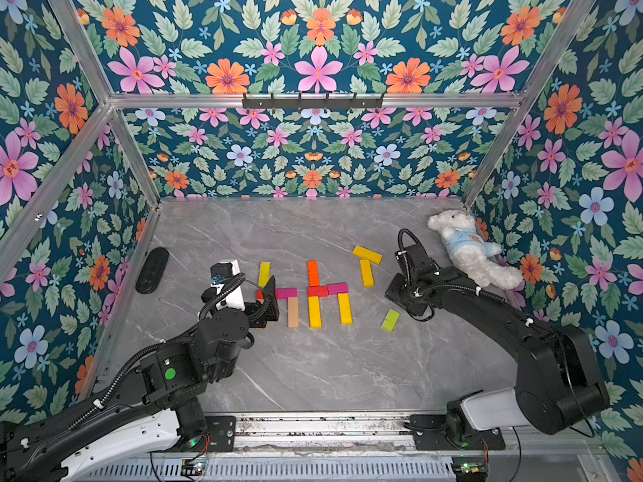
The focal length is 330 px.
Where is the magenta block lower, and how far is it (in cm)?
(336, 288), 98.2 cm
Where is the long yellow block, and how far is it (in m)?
(265, 269), 1.026 m
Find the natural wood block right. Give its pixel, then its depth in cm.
(293, 303), 95.4 cm
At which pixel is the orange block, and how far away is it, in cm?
(313, 270), 102.1 cm
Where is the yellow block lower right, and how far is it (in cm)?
(314, 305), 94.2 cm
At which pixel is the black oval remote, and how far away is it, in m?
(152, 271), 0.997 m
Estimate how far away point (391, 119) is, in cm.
101.9
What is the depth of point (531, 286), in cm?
96.3
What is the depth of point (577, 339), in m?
0.446
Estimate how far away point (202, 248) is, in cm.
109.1
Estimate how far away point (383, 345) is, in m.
0.888
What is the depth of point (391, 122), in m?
1.029
